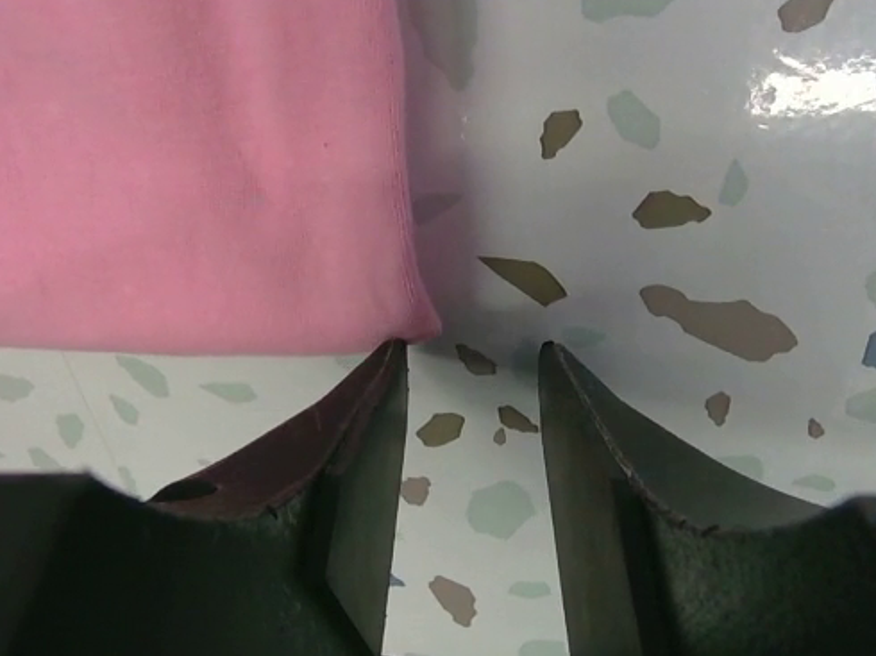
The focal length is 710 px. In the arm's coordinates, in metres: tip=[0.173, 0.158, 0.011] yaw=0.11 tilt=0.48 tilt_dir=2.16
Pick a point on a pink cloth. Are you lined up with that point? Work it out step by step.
Pink cloth: at (149, 140)
Where the gripper would land: (478, 348)
Error right in the picture ≈ -0.067 m
Error up in the picture ≈ 0.045 m
Picture right, in the arm's axes = (cos(yaw), sin(yaw)) = (cos(0.11), sin(0.11)) = (0.994, 0.110)
Picture up, in the arm's axes = (-sin(yaw), cos(yaw)) = (-0.110, 0.994)
Move = error right * picture right + error up * picture up = -0.067 * (0.994, 0.110) + 0.045 * (-0.110, 0.994) = (-0.072, 0.037) m
Goal = tip + move = (0.173, 0.158) + (-0.072, 0.037) = (0.101, 0.195) m
Length of the move = sqrt((-0.072)^2 + 0.037^2) = 0.081 m
Lined up (within 0.02 m)? 0.081 >= 0.02, so no
